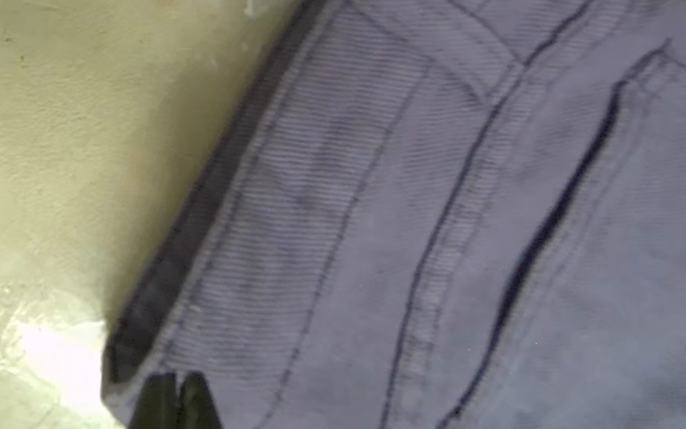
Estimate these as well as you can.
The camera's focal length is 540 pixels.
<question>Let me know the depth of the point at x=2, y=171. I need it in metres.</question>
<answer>0.128 meters.</answer>
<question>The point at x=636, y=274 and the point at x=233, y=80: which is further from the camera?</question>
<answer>The point at x=636, y=274.</answer>
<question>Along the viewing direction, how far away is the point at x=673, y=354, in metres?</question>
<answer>0.209 meters.</answer>
